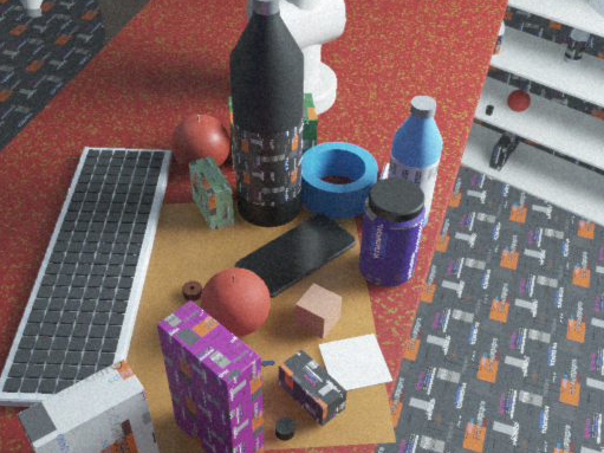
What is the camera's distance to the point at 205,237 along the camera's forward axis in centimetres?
99.0

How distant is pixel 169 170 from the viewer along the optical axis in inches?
42.63

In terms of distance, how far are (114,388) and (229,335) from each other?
0.11 m

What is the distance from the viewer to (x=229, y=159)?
110.9 cm

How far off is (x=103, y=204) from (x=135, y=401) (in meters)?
0.43

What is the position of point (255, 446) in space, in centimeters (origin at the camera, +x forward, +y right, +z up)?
(73.7, -4.6, -22.0)

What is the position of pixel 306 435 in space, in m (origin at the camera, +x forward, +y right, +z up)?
(0.781, 0.005, -0.222)

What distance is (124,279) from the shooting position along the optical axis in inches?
35.87

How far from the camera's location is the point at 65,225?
3.206 ft

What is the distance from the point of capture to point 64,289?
35.36 inches

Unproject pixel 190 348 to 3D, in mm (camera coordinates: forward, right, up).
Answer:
(649, -98, -107)

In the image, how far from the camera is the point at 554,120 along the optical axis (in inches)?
90.79

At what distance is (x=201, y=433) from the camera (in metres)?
0.74

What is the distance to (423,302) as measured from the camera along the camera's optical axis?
6.654 ft
